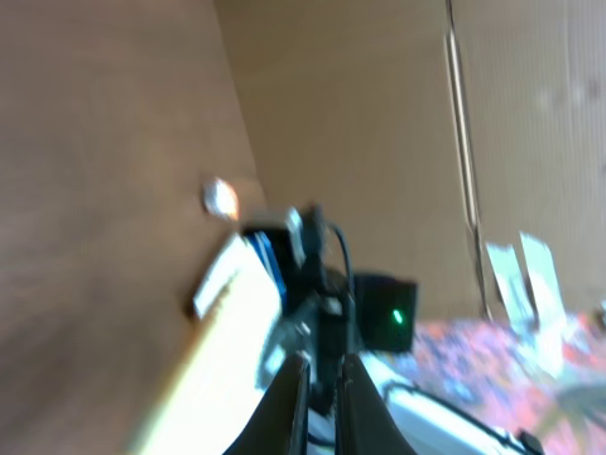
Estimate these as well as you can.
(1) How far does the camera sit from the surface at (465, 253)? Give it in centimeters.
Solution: 88.6 cm
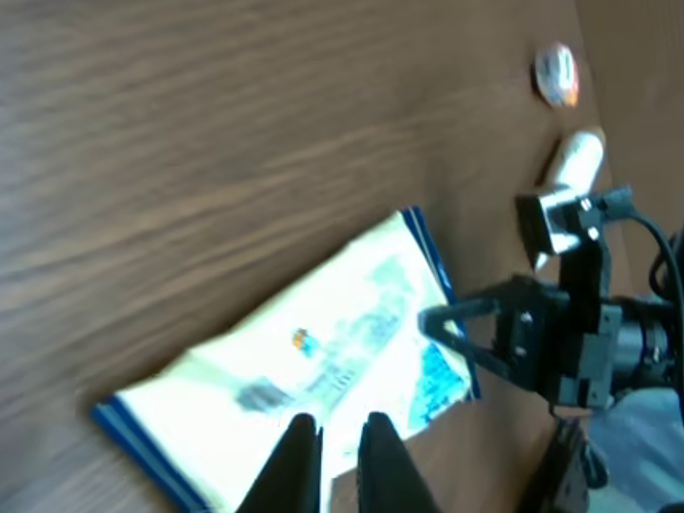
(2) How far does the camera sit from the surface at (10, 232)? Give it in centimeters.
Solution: 18.8 cm
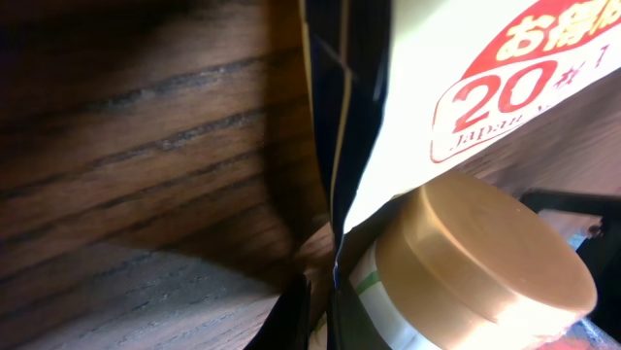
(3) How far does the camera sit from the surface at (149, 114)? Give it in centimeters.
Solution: 4.4 cm
